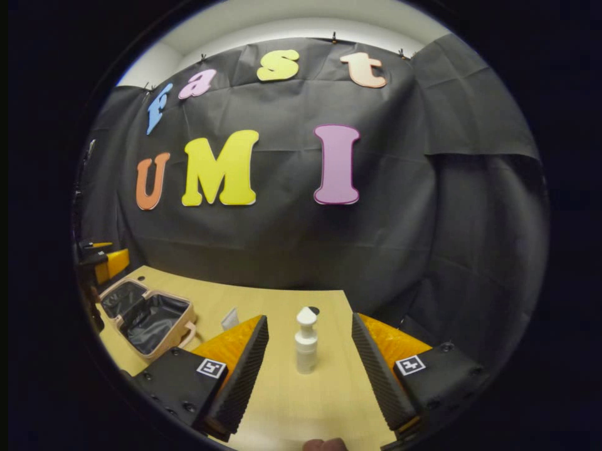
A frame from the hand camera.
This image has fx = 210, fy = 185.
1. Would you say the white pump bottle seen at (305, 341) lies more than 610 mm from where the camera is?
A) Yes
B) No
B)
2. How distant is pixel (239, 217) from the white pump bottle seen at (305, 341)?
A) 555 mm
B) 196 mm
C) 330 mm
A)
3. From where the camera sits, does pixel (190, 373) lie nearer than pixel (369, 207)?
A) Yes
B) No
A)
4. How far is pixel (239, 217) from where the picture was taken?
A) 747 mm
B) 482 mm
A)
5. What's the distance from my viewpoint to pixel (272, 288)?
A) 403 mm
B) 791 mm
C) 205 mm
B)
